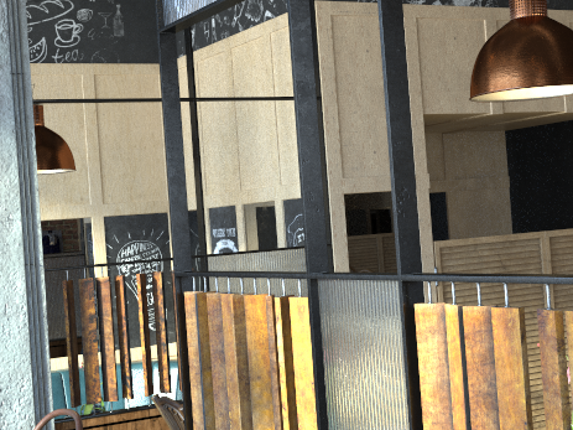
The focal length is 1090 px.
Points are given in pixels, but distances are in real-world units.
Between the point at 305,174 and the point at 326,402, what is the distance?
0.49 metres

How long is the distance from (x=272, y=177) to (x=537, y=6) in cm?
249

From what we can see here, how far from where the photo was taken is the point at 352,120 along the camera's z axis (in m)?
4.98

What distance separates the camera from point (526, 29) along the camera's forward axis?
2.99m

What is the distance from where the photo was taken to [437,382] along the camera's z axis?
6.56 feet

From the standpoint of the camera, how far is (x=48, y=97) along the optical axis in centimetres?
612

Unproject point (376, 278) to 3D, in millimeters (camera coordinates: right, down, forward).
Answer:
(175, 122, 2110)

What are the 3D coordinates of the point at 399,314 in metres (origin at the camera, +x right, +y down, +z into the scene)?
(0.22, 0.19, 2.08)

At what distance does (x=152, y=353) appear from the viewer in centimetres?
635

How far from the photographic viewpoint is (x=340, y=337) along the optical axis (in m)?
2.27

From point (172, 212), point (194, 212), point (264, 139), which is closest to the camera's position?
point (172, 212)

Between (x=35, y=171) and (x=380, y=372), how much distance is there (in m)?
2.43

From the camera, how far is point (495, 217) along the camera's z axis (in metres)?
6.71

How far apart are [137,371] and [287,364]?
3.64m

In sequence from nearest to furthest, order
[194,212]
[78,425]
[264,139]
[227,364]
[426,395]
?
1. [426,395]
2. [227,364]
3. [78,425]
4. [264,139]
5. [194,212]

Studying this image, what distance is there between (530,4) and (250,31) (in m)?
2.60

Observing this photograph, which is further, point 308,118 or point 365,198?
point 365,198

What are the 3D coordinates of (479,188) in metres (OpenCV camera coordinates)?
(1.18, -0.16, 6.65)

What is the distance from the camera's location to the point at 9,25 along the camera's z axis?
4196 millimetres

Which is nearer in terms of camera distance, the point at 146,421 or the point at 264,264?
the point at 146,421

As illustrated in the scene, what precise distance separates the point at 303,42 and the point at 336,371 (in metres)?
0.71

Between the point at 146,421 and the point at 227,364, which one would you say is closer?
the point at 227,364

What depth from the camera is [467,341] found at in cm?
189
